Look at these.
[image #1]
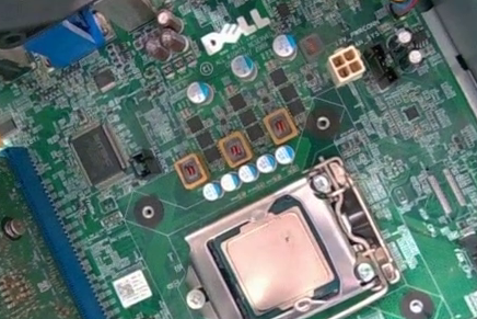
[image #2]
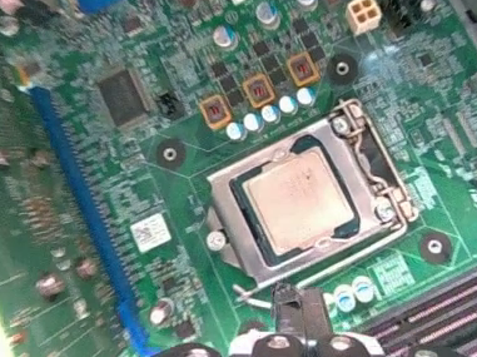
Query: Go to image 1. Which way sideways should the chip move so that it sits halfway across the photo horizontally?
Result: right
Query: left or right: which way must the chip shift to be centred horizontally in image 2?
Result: right
